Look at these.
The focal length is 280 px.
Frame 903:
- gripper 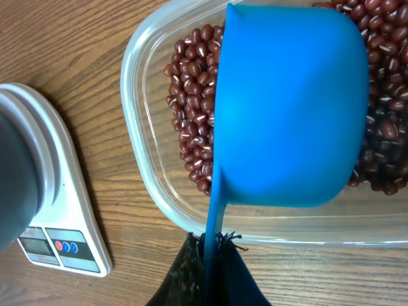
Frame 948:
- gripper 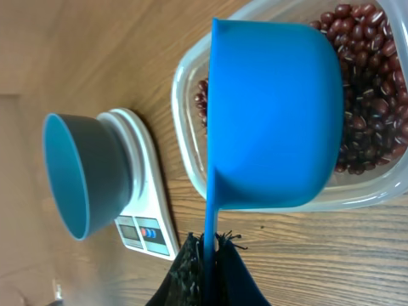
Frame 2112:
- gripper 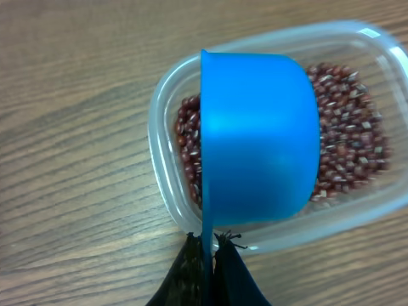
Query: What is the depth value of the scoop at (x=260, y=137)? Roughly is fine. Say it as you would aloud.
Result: Ten centimetres
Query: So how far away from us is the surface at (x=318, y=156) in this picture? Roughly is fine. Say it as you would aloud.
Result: Eleven centimetres
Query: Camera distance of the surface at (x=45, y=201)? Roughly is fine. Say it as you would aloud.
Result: Twenty-one centimetres
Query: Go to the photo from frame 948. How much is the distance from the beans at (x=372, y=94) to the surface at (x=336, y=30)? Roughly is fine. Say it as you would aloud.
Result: Four centimetres
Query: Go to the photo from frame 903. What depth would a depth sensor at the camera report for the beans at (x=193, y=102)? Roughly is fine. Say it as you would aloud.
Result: Fourteen centimetres
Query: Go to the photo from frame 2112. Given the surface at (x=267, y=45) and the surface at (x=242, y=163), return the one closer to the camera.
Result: The surface at (x=242, y=163)
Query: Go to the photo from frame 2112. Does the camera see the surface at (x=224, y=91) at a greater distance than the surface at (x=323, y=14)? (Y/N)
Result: N
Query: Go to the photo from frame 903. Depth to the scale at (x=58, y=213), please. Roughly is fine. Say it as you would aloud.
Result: Thirty centimetres
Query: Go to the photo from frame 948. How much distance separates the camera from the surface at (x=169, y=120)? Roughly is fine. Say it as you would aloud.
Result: Thirty-five centimetres
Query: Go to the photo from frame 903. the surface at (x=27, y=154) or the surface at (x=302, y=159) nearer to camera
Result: The surface at (x=302, y=159)
